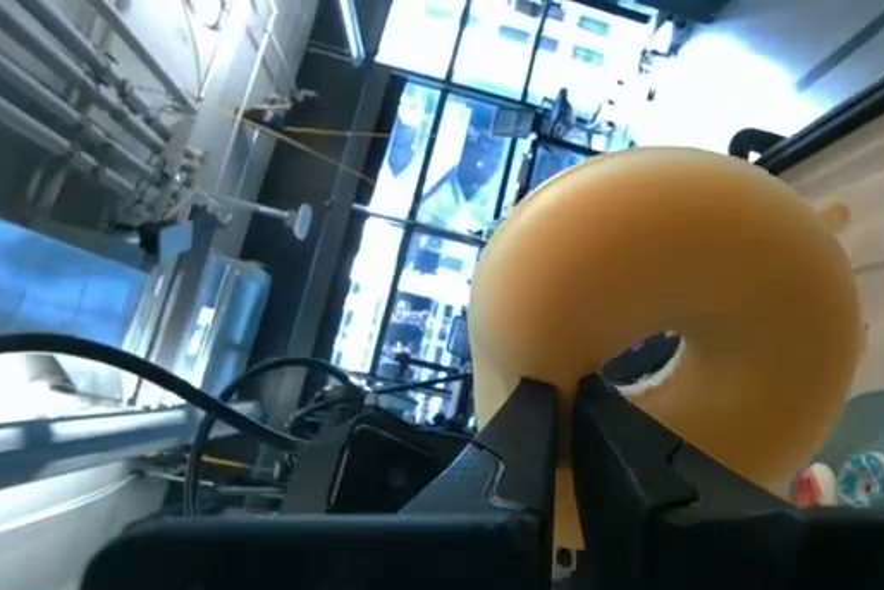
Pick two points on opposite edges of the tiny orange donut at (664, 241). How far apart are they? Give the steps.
Real span ≈ 7.6 cm
Opposite edges: (481, 262), (856, 347)
Apparent span = sqrt((856 - 481)^2 + (347 - 262)^2) = 385 px
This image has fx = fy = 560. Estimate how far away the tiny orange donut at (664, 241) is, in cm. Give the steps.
Depth = focal length * real span / apparent span = 560 * 7.6 / 385 = 11.1 cm
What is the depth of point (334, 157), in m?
4.230
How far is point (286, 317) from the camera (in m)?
4.047
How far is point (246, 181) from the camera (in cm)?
395.0
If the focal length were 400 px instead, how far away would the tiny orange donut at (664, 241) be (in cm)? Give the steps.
Depth = focal length * real span / apparent span = 400 * 7.6 / 385 = 7.9 cm
